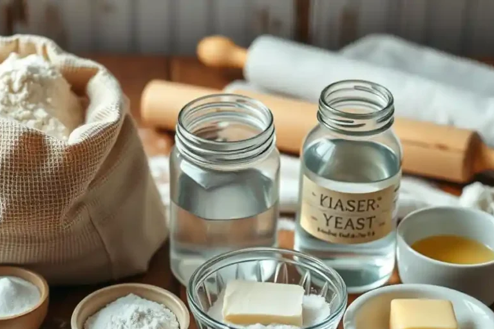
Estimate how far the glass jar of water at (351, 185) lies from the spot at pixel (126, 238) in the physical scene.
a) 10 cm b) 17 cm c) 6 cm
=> b)
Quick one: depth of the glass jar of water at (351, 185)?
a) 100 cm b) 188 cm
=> a)
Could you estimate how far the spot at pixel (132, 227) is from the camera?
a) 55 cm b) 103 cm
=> b)
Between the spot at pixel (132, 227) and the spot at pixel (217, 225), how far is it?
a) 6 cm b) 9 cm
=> a)
